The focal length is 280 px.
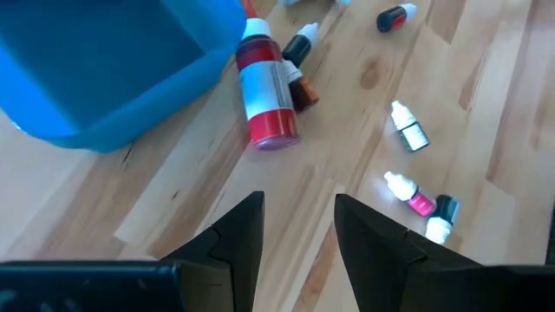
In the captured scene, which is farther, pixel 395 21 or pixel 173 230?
pixel 395 21

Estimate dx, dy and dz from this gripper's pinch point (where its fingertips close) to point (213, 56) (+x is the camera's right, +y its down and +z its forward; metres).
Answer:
(-0.049, -0.080, 0.058)

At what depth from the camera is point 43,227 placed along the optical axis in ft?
0.555

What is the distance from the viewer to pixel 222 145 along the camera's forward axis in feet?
0.697

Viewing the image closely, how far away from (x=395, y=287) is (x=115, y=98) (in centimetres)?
20.6

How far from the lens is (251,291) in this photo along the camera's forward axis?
80 millimetres

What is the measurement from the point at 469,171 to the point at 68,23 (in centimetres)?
36.8

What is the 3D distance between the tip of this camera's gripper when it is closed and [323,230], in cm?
12.2

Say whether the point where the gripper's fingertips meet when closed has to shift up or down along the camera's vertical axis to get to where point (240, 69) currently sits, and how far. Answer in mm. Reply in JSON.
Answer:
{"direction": "up", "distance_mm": 84}

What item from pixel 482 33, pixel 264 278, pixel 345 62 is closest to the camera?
pixel 264 278

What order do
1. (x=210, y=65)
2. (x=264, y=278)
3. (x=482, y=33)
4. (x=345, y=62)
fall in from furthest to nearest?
(x=482, y=33)
(x=345, y=62)
(x=264, y=278)
(x=210, y=65)

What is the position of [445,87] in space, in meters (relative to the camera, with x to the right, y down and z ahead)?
(0.176, -0.074, 0.295)

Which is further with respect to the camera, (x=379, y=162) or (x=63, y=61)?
(x=379, y=162)

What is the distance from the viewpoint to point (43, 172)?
175mm

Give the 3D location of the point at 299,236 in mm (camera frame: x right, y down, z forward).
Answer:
(16, 60, 216)

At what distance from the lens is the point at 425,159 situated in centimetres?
26.8

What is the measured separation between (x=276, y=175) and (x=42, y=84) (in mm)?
170

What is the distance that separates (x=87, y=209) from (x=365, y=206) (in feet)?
0.573

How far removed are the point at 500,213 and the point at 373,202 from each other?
0.152 metres

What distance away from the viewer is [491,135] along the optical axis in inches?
11.85

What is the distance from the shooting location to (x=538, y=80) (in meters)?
0.346

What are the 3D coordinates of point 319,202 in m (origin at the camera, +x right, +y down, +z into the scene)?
(0.032, 0.036, 0.226)

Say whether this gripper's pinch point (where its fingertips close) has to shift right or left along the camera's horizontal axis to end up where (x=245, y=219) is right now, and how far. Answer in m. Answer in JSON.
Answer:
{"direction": "left", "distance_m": 0.019}

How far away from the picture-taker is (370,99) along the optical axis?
0.863 feet

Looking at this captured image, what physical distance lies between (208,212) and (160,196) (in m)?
0.034

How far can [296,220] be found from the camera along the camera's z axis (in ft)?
0.713

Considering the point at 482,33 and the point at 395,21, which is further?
the point at 482,33
